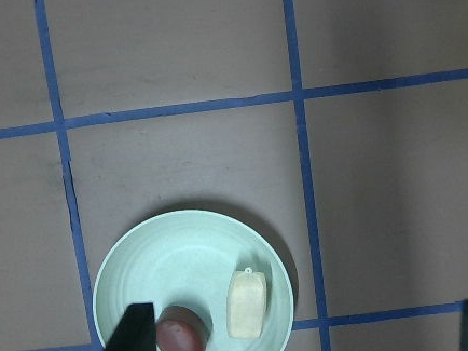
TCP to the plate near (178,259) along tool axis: 343 millimetres
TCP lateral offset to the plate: 103 millimetres left
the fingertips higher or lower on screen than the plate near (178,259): lower
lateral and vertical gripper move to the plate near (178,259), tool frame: 103 millimetres left and 108 millimetres down
